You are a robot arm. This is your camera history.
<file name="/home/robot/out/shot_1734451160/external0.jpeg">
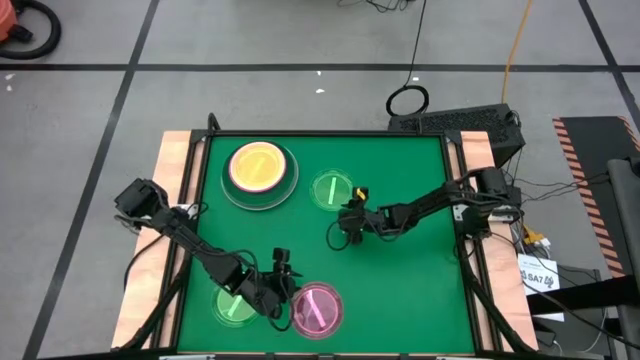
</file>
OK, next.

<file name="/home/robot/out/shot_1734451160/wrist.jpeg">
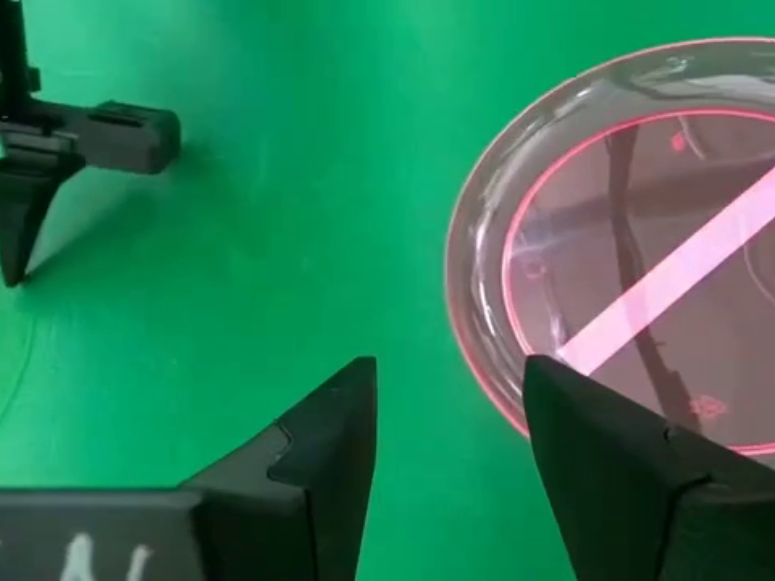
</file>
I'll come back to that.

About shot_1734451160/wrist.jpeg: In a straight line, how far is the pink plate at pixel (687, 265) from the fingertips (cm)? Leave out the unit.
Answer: 9.4
